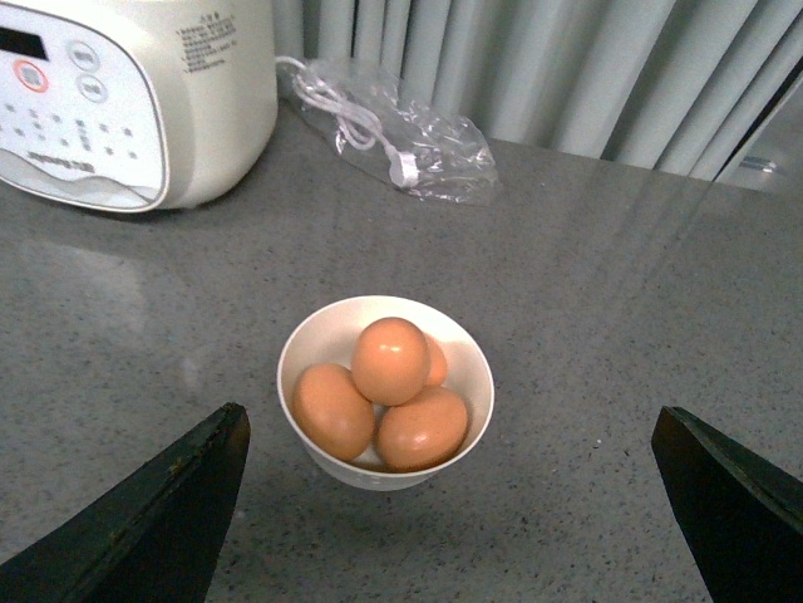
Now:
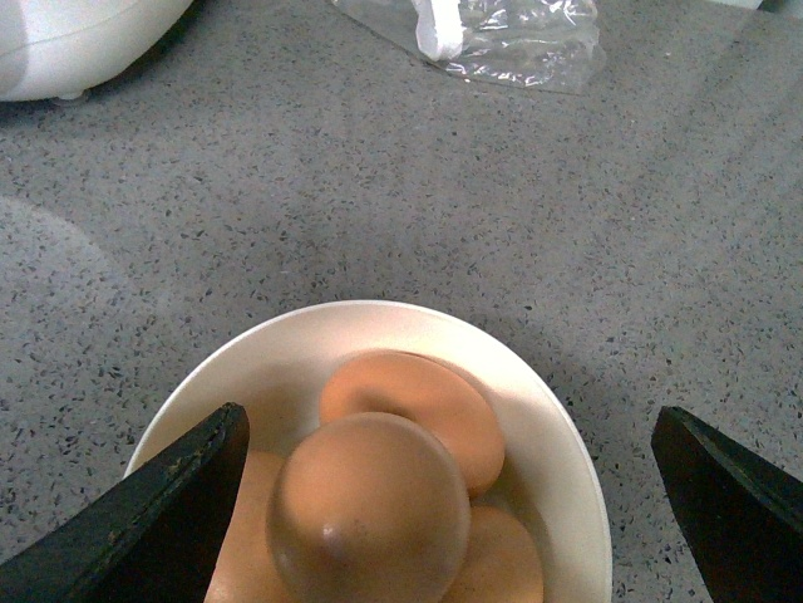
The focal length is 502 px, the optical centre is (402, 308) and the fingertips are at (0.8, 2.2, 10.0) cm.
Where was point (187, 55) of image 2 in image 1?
[254, 184]
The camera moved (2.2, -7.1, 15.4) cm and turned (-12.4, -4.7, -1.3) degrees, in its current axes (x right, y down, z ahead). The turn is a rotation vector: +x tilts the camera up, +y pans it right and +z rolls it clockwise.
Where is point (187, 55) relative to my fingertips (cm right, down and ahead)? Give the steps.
Match in image 1: (254, 184)
Lens distortion: small
Corrected for the turn = (254, 184) rotated by (12.4, 4.7, 1.3) degrees = (292, 61)
Parallax in x = 292 − 187 = 105 px
Pixels from centre = 292 − 402 = -110 px
Depth = (focal length × move right − pixels from centre × move ahead) / parallax = (502 × 2.2 − (-110) × 15.4) / 105 = (1104.4 − (-1694)) / 105 = 2798.4 / 105 = 26.7 cm
Right of the camera ≈ -11.6 cm
Down from the camera ≈ -13.7 cm
Offset = (right, down, depth) − fingertips = (-11.6, -13.7, 26.7) − (0.8, 2.2, 10.0) = (-12.4, -15.9, 16.7) cm
Is that point where the fingertips would close? no
